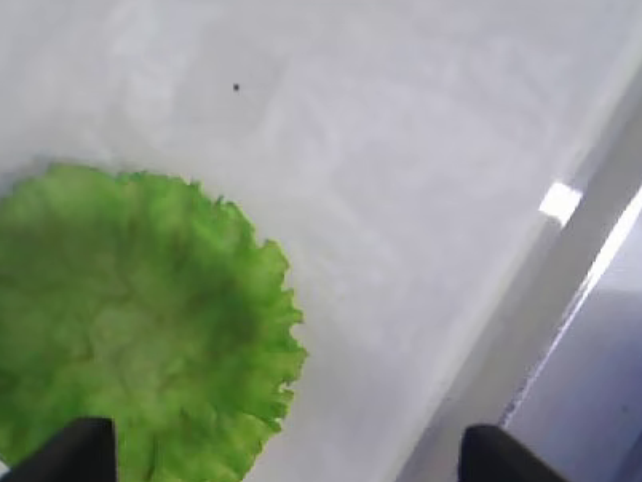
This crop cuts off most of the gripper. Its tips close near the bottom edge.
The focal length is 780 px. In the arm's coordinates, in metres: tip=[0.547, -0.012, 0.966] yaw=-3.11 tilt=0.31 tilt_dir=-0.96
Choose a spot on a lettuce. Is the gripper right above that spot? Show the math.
Lettuce: at (122, 297)
Spot straight below the gripper: (365, 325)
Offset right in the picture: about -0.077 m
Offset up in the picture: about 0.010 m
Picture right, in the arm's axes = (cos(yaw), sin(yaw)) = (cos(-3.11), sin(-3.11)) = (-1.000, -0.032)
Picture up, in the arm's axes = (-sin(yaw), cos(yaw)) = (0.032, -1.000)
Move = offset right * picture right + offset up * picture up = -0.077 * (-1.000, -0.032) + 0.010 * (0.032, -1.000) = (0.077, -0.008) m
New position = tip + move = (0.547, -0.012) + (0.077, -0.008) = (0.624, -0.020) m
Distance to move = sqrt(0.077^2 + (-0.008)^2) = 0.077 m
Lined up (within 0.02 m)? 0.077 >= 0.02, so no
